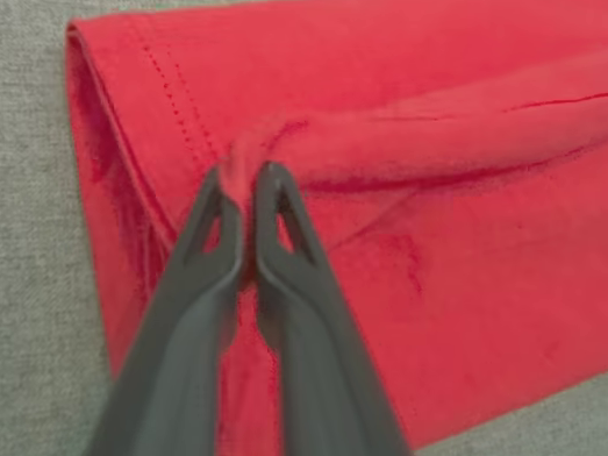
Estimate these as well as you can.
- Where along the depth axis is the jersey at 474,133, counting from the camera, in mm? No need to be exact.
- 162 mm.
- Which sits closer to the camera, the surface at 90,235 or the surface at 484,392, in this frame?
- The surface at 90,235.
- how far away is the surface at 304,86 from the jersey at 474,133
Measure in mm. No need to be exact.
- 50 mm.
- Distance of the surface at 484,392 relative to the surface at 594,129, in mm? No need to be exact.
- 90 mm.
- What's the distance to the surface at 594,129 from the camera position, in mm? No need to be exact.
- 192 mm.
